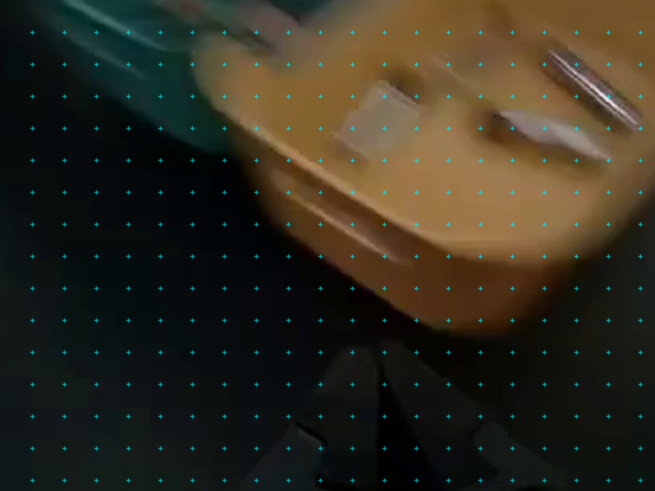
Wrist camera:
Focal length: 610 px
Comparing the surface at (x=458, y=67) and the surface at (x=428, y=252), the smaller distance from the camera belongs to the surface at (x=428, y=252).
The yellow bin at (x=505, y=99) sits 220 millimeters from the camera.
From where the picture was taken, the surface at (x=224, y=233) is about 197 millimeters away.
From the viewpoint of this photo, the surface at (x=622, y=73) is 220 millimeters away.
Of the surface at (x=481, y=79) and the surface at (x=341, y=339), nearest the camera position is the surface at (x=341, y=339).
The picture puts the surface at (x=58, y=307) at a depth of 183 millimeters.
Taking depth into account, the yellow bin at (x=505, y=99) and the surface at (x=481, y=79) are 13 millimeters apart.
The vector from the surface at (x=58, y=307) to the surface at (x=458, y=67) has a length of 163 millimeters.
